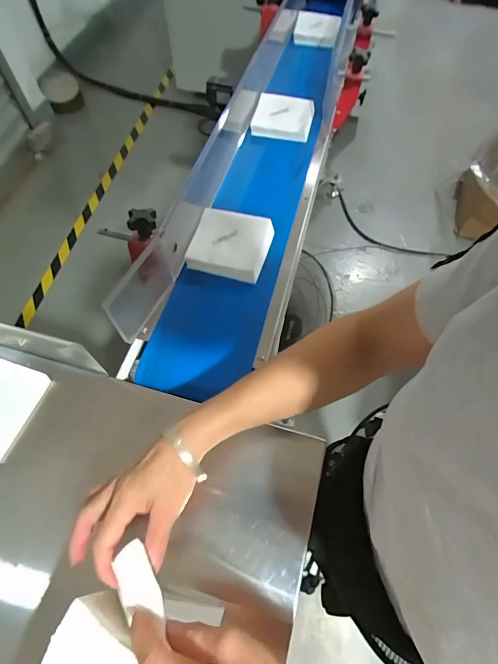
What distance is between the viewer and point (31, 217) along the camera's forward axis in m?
1.82

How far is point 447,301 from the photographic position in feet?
0.85

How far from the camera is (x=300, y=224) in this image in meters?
0.70

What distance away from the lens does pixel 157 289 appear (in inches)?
20.88

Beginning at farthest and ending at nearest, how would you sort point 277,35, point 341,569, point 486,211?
point 486,211
point 277,35
point 341,569

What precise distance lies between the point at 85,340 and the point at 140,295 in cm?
123.0

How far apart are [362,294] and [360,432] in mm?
1116

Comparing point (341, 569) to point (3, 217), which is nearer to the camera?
point (341, 569)

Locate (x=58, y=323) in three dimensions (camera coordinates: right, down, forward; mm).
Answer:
(-812, -38, 1519)

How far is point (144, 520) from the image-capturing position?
328 mm

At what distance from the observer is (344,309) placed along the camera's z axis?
1565mm

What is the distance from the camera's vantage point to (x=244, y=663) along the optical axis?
24.0 centimetres

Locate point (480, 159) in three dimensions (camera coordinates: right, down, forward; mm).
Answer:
(925, -690, 1424)

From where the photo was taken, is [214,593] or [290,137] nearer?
[214,593]

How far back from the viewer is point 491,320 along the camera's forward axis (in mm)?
213

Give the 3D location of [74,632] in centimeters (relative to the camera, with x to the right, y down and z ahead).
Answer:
(-13.2, 22.8, 27.0)

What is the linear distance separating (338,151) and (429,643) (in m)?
2.09

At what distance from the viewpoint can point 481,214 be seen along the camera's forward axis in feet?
5.18

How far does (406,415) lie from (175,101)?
7.786 feet

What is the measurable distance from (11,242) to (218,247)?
1.73 meters

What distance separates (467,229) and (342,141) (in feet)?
2.63

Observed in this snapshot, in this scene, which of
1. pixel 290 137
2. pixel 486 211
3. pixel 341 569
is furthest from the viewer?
pixel 486 211

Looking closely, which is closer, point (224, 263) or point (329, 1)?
point (224, 263)
